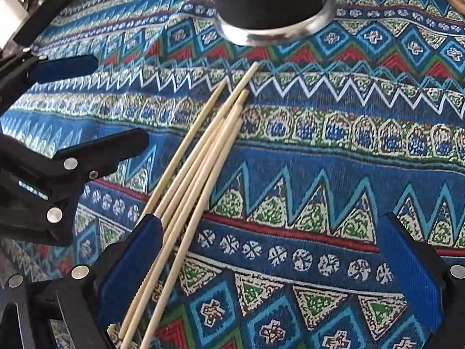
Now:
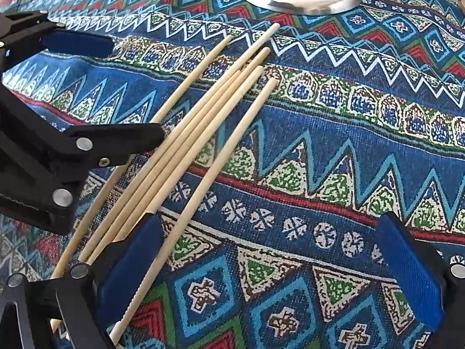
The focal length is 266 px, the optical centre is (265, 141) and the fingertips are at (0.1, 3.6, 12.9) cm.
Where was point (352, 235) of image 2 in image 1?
[327, 257]
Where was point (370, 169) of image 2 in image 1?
[344, 195]
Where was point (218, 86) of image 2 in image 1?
[206, 135]
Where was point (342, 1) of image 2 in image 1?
[317, 19]
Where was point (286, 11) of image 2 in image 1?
[262, 43]
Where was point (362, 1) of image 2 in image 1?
[337, 13]
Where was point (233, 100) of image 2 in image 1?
[218, 146]
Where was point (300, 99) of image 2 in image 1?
[278, 137]
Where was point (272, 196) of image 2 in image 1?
[259, 230]
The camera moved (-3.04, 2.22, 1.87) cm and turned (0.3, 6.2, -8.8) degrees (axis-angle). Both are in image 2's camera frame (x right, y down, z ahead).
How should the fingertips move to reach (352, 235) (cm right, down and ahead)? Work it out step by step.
Same point in image 1: (327, 257)
Lens distortion: significant, but it mostly cancels in the depth
With the camera's turn undone = (327, 257) rotated by (-0.3, -6.2, 8.8) degrees = (279, 263)
Shift in x = 279 − 352 = -73 px
Pixels from centre = 279 − 265 = 14 px
Depth = (focal length × move right − pixels from centre × move ahead) ÷ shift = (266 × (-3.04) − 14 × 1.87) ÷ (-73) = (-808.64 − 26.18) ÷ (-73) = -834.82 ÷ (-73) = 11.4 cm
Right of the camera ≈ 4.0 cm
Down from the camera ≈ 4.4 cm
From the fingertips = (right, down, depth) − fingertips = (4.0, 4.4, 11.4) − (0.1, 3.6, 12.9) = (3.9, 0.8, -1.5) cm
Between the fingers? maybe
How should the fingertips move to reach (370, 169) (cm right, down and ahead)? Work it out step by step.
Same point in image 1: (344, 195)
Lens distortion: small
With the camera's turn undone = (344, 195) rotated by (-0.3, -6.2, 8.8) degrees = (305, 204)
Shift in x = 305 − 370 = -65 px
Pixels from centre = 305 − 265 = 40 px
Depth = (focal length × move right − pixels from centre × move ahead) ÷ shift = (266 × (-3.04) − 40 × 1.87) ÷ (-65) = (-808.64 − 74.8) ÷ (-65) = -883.44 ÷ (-65) = 13.6 cm
Right of the camera ≈ 5.7 cm
Down from the camera ≈ 1.5 cm
From the fingertips = (right, down, depth) − fingertips = (5.7, 1.5, 13.6) − (0.1, 3.6, 12.9) = (5.6, -2.1, 0.7) cm
Between the fingers? no
